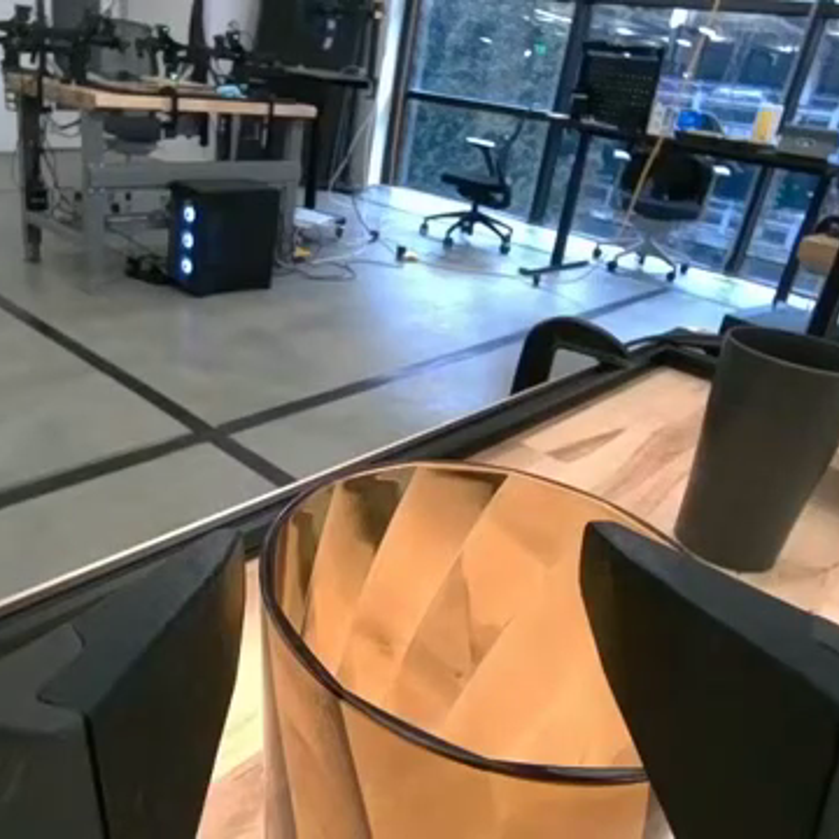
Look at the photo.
Input: Using a camera frame where z increases straight out from the lens, is the z value of the black cup larger than that of the amber tumbler?
Output: yes
Input: Once the picture is rotated 180 degrees, which would have the smaller top-origin y pixel value, the black cup or the amber tumbler?
Output: the amber tumbler
Input: Which way do you tap the amber tumbler, left or right in this view, to close the gap between it and the black cup?
Output: right
Input: If this photo were flipped left to right, would the amber tumbler appear to the right or left of the black cup?
Output: right
Input: After applying np.flipud to the image, which would appear higher, the amber tumbler or the black cup?
Output: the amber tumbler
